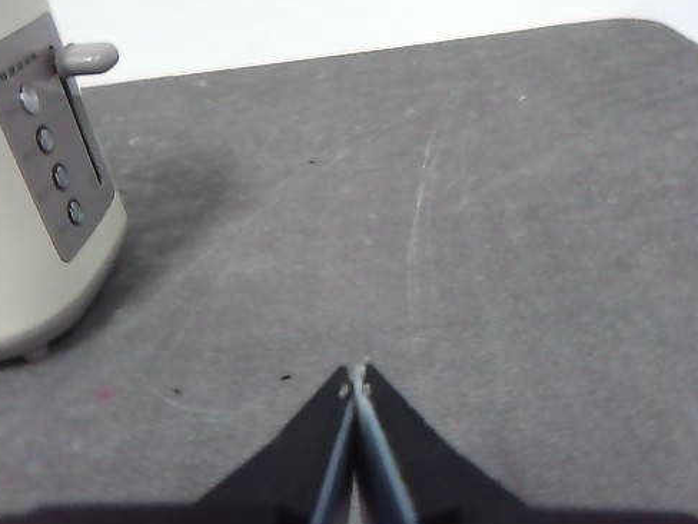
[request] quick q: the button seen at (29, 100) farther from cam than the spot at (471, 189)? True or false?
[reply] false
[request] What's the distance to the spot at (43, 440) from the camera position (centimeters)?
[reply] 29.9 cm
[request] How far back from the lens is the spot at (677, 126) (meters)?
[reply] 0.475 m
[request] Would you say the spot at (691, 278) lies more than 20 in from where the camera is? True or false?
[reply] false
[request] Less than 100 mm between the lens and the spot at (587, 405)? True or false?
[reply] false
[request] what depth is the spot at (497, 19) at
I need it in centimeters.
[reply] 72.7 cm
